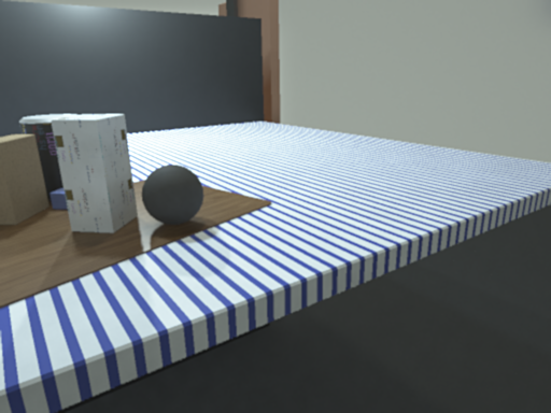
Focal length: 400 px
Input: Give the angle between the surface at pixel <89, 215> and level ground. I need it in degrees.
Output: 90
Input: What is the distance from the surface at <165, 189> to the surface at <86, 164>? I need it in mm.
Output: 83
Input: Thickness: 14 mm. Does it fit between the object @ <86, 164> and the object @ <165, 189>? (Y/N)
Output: Y
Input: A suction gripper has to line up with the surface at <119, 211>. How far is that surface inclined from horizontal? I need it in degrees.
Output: 90
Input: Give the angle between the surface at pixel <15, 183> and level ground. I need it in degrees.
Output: 90
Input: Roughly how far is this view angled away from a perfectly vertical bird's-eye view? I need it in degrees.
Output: 72
